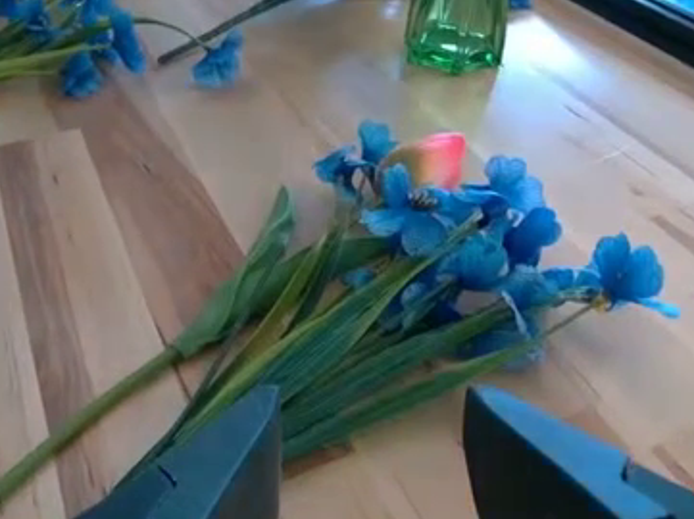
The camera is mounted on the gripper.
**My fingers need to get to the pink bud. Left or right, up or down, forward or back, by how much each? Give it in cm. Just the number. Count right and up and forward as positive.**
[3.1, 2.3, 17.0]

